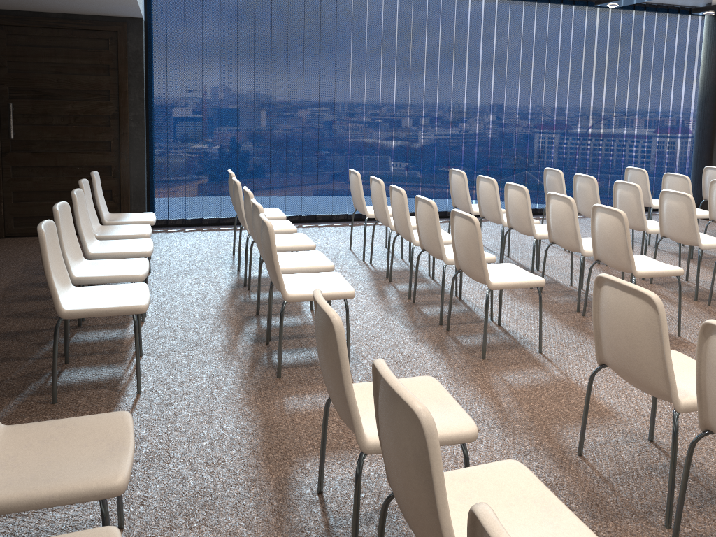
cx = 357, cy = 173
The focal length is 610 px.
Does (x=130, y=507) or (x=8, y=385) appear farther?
(x=8, y=385)

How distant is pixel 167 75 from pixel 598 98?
6.05m

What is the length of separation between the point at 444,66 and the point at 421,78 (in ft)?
1.17

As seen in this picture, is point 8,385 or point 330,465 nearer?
point 330,465

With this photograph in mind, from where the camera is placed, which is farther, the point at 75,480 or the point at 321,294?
the point at 321,294

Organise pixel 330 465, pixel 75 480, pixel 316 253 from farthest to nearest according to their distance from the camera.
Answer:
pixel 316 253
pixel 330 465
pixel 75 480

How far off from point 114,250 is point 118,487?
2.94m

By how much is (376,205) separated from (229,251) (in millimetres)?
1757

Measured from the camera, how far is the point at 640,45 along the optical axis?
9.13m

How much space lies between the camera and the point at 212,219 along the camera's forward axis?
7.57 metres

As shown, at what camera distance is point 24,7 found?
6.27m

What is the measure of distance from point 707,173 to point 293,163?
526 cm

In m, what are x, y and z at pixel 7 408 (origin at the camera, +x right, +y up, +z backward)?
(-1.77, -1.18, -3.09)

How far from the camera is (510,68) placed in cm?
852

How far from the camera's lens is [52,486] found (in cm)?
173

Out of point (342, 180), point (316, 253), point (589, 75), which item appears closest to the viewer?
point (316, 253)

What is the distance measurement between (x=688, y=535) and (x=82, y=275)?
3362mm

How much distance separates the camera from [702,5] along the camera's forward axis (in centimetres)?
918

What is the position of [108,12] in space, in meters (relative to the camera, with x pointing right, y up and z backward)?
(-2.63, 1.71, -6.47)

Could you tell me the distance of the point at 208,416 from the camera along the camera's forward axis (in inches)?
121

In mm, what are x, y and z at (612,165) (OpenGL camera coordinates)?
(3810, 127, -9185)

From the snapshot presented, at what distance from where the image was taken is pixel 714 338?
2028 mm

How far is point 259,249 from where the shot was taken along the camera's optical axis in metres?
4.17
